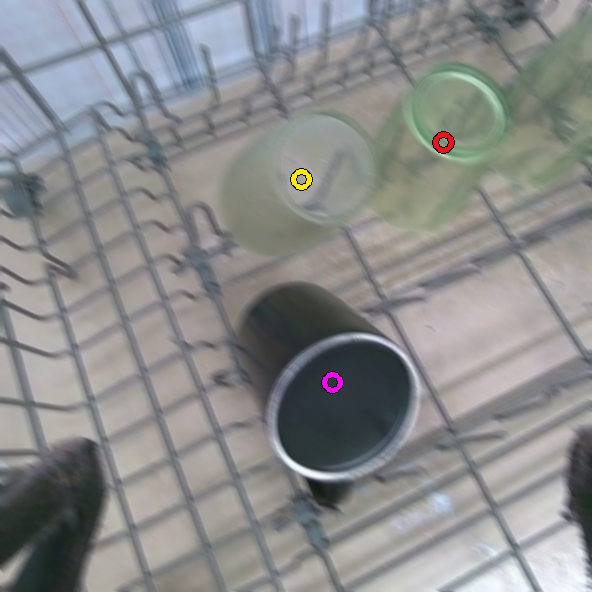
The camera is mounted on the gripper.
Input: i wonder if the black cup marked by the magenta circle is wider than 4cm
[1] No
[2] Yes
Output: [2]
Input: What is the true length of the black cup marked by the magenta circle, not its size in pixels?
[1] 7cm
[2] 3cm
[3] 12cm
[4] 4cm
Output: [3]
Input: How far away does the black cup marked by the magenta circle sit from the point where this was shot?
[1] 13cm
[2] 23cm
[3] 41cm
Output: [2]
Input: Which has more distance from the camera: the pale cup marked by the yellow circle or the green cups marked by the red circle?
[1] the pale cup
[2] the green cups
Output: [2]
